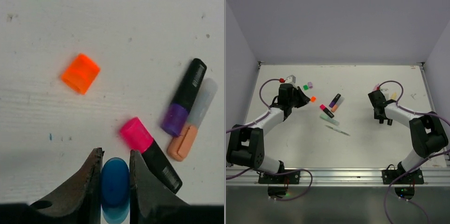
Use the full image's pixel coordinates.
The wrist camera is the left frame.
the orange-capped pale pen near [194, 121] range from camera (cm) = 30
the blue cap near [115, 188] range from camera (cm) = 12
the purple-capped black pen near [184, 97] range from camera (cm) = 29
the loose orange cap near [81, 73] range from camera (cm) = 23
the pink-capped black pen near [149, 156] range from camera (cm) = 26
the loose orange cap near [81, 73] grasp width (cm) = 3
